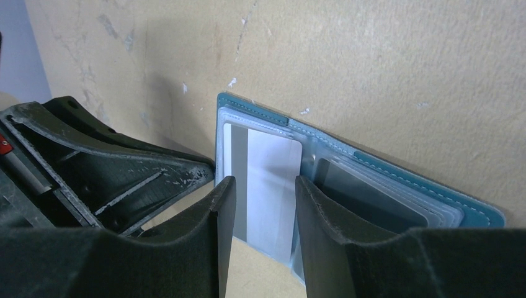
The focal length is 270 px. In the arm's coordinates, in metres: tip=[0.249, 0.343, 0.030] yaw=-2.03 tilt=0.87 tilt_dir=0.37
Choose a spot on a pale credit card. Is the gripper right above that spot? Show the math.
Pale credit card: at (273, 180)
Going straight down, the gripper lands at: (281, 172)
Offset right in the picture ≈ -0.005 m
Offset up in the picture ≈ -0.007 m
Picture right, in the arm's axes = (cos(yaw), sin(yaw)) = (cos(-2.03), sin(-2.03)) = (-0.443, -0.896)
Picture up, in the arm's axes = (-sin(yaw), cos(yaw)) = (0.896, -0.443)
Move = offset right × picture right + offset up × picture up = -0.005 × (-0.443, -0.896) + (-0.007) × (0.896, -0.443) = (-0.004, 0.008) m
New position = tip + move = (0.249, 0.343) + (-0.004, 0.008) = (0.245, 0.351) m
Distance to move = √((-0.004)² + 0.008²) = 0.009 m
Lined up (within 0.02 m)? 0.009 < 0.02, so yes
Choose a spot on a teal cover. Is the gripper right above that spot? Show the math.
Teal cover: at (481, 214)
Going straight down, the gripper lands at: (281, 172)
Offset right in the picture ≈ 0.094 m
Offset up in the picture ≈ 0.008 m (as if seen from straight overhead; perspective puts the point's pixel below the landing spot)
Picture right, in the arm's axes = (cos(yaw), sin(yaw)) = (cos(-2.03), sin(-2.03)) = (-0.443, -0.896)
Picture up, in the arm's axes = (-sin(yaw), cos(yaw)) = (0.896, -0.443)
Move = offset right × picture right + offset up × picture up = 0.094 × (-0.443, -0.896) + 0.008 × (0.896, -0.443) = (-0.034, -0.088) m
New position = tip + move = (0.249, 0.343) + (-0.034, -0.088) = (0.215, 0.255) m
Distance to move = √((-0.034)² + (-0.088)²) = 0.094 m
Lined up (within 0.02 m)? 0.094 ≥ 0.02, so no
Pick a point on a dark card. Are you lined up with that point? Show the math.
Dark card: at (372, 198)
Going straight down, the gripper lands at: (281, 172)
Offset right in the picture ≈ 0.054 m
Offset up in the picture ≈ 0.001 m
Picture right, in the arm's axes = (cos(yaw), sin(yaw)) = (cos(-2.03), sin(-2.03)) = (-0.443, -0.896)
Picture up, in the arm's axes = (-sin(yaw), cos(yaw)) = (0.896, -0.443)
Move = offset right × picture right + offset up × picture up = 0.054 × (-0.443, -0.896) + 0.001 × (0.896, -0.443) = (-0.023, -0.049) m
New position = tip + move = (0.249, 0.343) + (-0.023, -0.049) = (0.226, 0.294) m
Distance to move = √((-0.023)² + (-0.049)²) = 0.054 m
Lined up (within 0.02 m)? 0.054 ≥ 0.02, so no
